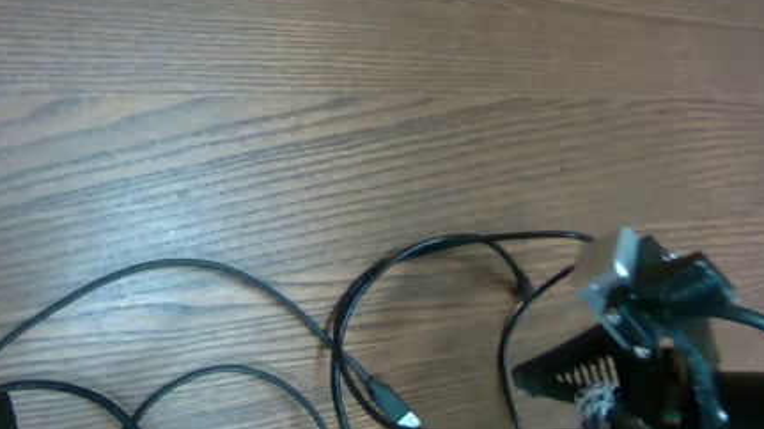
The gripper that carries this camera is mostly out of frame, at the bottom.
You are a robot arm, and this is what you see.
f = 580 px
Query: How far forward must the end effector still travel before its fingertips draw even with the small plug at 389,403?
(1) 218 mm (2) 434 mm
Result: (1) 218 mm
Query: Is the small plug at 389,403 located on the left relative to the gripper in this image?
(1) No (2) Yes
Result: (1) No
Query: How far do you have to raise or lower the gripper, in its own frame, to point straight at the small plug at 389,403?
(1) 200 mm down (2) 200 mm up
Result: (1) 200 mm down
